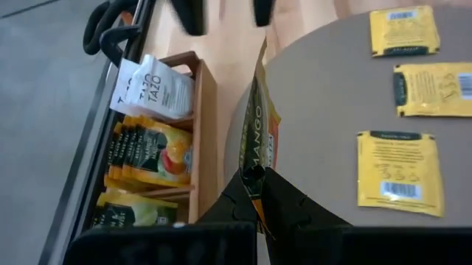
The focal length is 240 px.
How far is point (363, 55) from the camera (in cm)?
28.5
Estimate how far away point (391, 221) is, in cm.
20.3
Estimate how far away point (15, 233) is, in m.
1.399
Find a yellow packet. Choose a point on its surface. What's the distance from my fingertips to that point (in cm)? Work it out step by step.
Where the fingertips would meet: pixel (260, 176), depth: about 11.0 cm
Yellow packet: pixel (399, 174), depth: about 21.2 cm
Ahead = object depth - fingertip depth = 21.2 - 11.0 = 10.2 cm
Right of the fingertips: about 13.4 cm
Down from the fingertips: about 1.6 cm
Total distance = sqrt(ahead^2 + right^2 + down^2) = sqrt(10.2^2 + 13.4^2 + 1.6^2) = 16.9 cm
